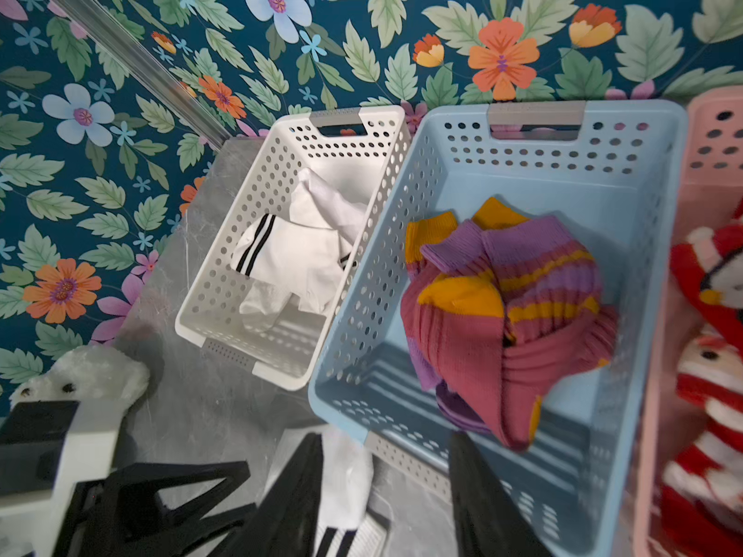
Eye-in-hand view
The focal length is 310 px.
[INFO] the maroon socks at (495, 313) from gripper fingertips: 17.6cm
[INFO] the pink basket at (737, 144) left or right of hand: right
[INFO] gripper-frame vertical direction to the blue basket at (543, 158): up
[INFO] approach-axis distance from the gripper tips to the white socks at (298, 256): 27.5cm
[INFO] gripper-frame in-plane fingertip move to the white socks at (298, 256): left: 9.5cm and down: 6.3cm
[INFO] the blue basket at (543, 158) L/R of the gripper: right
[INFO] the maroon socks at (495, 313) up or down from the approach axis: down
